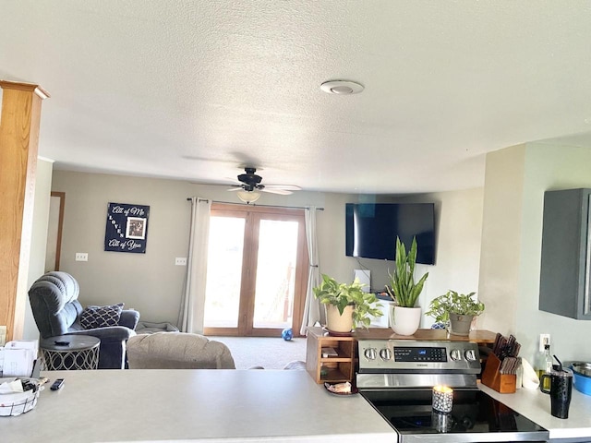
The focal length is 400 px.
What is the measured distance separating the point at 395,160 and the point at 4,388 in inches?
111

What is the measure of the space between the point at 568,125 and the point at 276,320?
517 cm

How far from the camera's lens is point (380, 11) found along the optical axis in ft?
3.55

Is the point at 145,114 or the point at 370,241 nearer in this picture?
the point at 145,114

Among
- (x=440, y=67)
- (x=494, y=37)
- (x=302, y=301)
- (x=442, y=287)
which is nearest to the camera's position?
(x=494, y=37)

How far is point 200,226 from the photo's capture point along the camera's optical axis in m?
6.03

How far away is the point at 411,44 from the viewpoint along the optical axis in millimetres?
1259

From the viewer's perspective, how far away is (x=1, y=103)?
2.02 metres

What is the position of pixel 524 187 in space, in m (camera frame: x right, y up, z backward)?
(1.34, 0.20, -2.37)

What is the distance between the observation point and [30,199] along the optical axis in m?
1.95

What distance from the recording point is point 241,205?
246 inches

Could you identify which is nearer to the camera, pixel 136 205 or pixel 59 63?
pixel 59 63

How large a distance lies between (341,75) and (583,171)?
1.82 m

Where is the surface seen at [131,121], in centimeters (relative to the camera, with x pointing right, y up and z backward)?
(-101, 62, -249)

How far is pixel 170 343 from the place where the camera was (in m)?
2.54

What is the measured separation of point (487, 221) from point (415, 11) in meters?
1.93

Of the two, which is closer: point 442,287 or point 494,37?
point 494,37

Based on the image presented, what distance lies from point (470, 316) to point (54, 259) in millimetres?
5457

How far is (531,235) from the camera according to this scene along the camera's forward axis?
237 cm

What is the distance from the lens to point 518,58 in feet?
4.27

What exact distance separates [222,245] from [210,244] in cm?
18

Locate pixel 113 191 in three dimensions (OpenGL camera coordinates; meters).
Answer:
(-2.61, 0.43, -5.79)

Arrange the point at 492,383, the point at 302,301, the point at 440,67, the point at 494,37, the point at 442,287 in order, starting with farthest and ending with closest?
the point at 302,301 > the point at 442,287 > the point at 492,383 > the point at 440,67 > the point at 494,37
